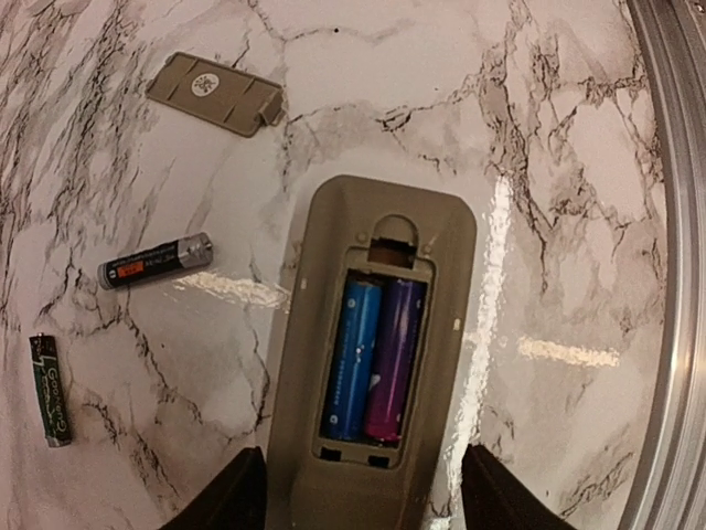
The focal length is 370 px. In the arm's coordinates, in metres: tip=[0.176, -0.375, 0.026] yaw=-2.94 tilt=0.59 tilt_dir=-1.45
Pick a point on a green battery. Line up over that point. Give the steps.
Green battery: pixel (45, 359)
Spot straight below the gripper: (363, 466)
Error right in the picture ≈ -0.115 m
Error up in the picture ≈ 0.025 m
Picture right, in the arm's axes = (cos(yaw), sin(yaw)) = (cos(-2.94), sin(-2.94)) = (-0.980, -0.200)
Picture up, in the arm's axes = (-sin(yaw), cos(yaw)) = (0.200, -0.980)
Move = error right × picture right + error up × picture up = -0.115 × (-0.980, -0.200) + 0.025 × (0.200, -0.980) = (0.118, -0.001) m
Goal = tip + move = (0.176, -0.375) + (0.118, -0.001) = (0.294, -0.376) m
Distance to move = √(0.118² + (-0.001)²) = 0.118 m
Already lined up (within 0.02 m)? 0.118 ≥ 0.02, so no
